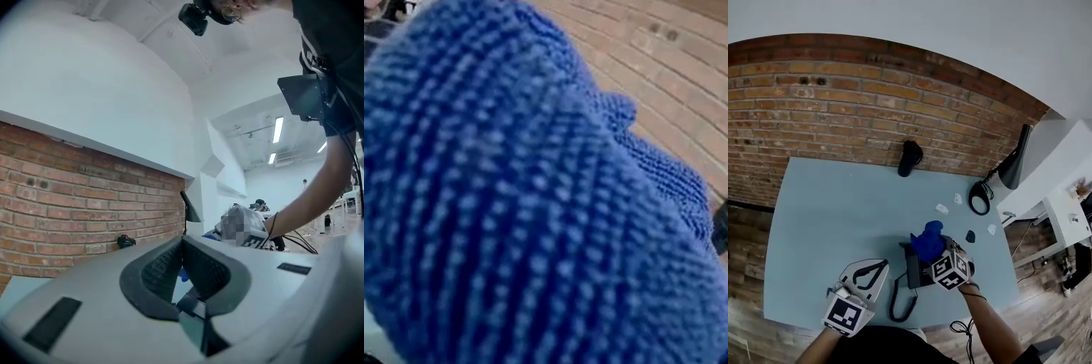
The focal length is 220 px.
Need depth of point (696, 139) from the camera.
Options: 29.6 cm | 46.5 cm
46.5 cm
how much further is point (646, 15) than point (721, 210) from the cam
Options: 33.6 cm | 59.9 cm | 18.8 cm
18.8 cm
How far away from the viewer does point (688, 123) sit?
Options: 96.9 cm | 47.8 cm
47.8 cm
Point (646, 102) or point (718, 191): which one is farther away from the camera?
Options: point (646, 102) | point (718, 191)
point (646, 102)
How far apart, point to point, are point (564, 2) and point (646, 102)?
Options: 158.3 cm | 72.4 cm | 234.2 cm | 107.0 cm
72.4 cm
